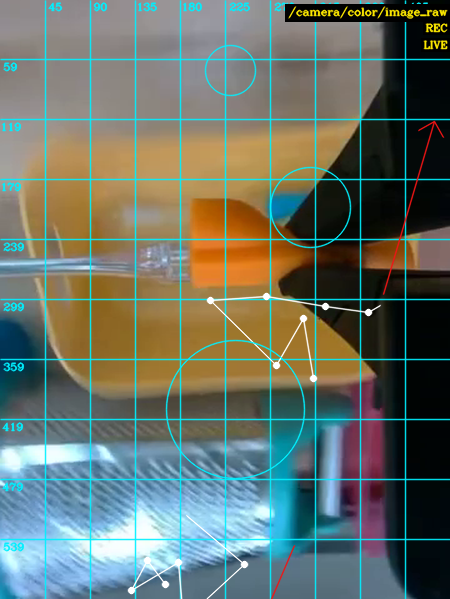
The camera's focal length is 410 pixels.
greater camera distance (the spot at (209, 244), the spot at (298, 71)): The spot at (298, 71)
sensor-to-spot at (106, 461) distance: 245 mm
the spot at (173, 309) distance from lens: 303 mm
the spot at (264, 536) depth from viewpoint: 273 mm
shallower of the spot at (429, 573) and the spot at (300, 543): The spot at (429, 573)
